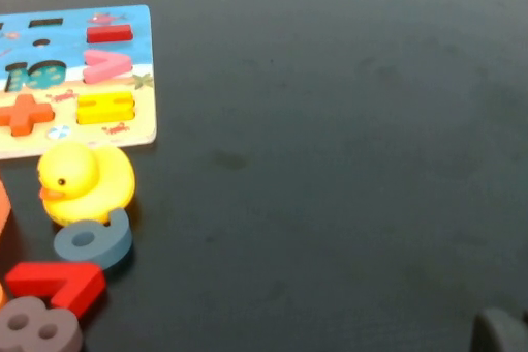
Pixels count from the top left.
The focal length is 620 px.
The camera's distance to the yellow duck at (86, 182) comes out to 29.8 cm.
The span of the yellow duck at (86, 182) from edge to edge is 4.3 cm.
